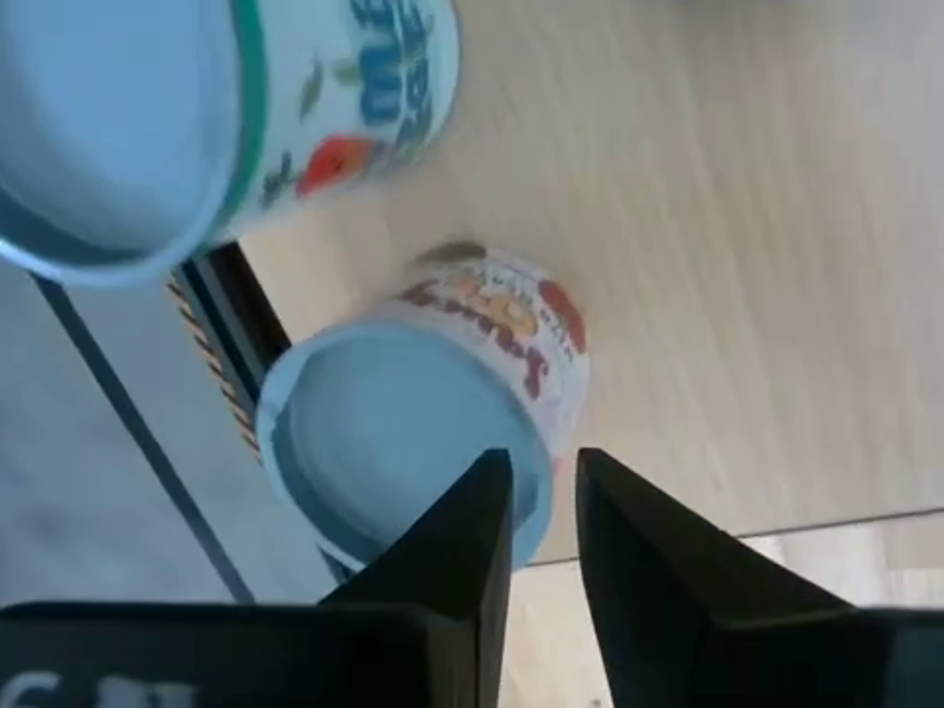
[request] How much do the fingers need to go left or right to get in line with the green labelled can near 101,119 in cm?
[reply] left by 6.5 centimeters
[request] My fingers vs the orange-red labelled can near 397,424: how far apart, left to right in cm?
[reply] left by 2.8 centimeters
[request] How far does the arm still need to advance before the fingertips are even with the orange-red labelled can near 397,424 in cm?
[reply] 2.7 centimeters
